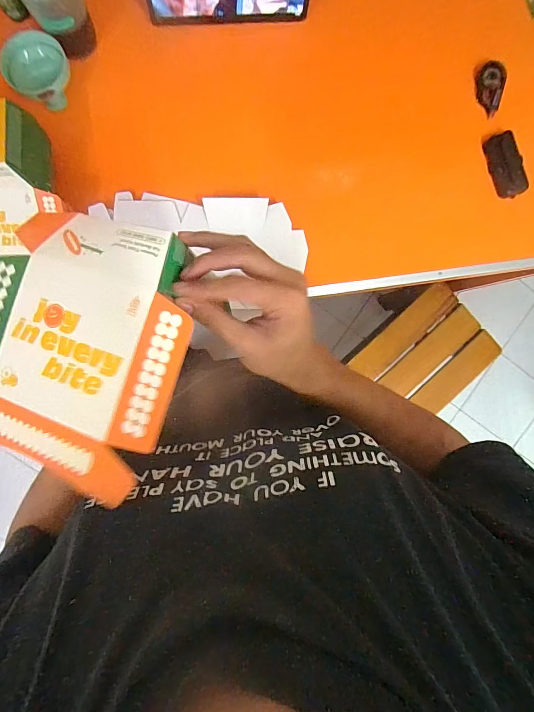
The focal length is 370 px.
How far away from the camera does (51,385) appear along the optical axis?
0.257m

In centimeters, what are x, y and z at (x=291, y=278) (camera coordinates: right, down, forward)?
(1.9, -5.9, 27.9)

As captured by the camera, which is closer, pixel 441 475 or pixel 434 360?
pixel 441 475

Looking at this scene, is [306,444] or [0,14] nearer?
[306,444]

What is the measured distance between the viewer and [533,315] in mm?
1601

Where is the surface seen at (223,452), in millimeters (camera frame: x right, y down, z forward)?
(-35, 78, 296)

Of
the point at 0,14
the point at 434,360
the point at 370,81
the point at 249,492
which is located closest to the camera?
the point at 249,492

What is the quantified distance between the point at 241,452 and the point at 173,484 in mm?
57

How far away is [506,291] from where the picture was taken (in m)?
1.624

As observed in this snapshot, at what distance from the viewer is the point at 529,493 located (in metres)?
0.293

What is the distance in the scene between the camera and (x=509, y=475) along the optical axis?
314mm

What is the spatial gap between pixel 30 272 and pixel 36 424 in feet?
0.363

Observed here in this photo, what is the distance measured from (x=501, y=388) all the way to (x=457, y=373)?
2.119 ft

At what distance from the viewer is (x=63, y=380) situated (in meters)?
0.256

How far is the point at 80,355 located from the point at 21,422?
0.067 meters

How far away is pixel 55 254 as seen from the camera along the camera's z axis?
0.887 ft

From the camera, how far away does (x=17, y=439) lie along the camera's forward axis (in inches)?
10.24

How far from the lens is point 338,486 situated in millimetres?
235

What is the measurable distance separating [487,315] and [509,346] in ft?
0.549

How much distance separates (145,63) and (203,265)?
0.612 meters

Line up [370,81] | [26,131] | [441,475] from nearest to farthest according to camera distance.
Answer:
[441,475] → [26,131] → [370,81]

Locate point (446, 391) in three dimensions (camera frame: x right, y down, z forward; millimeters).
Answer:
(552, 109, 1123)

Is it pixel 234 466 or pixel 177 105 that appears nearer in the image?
pixel 234 466
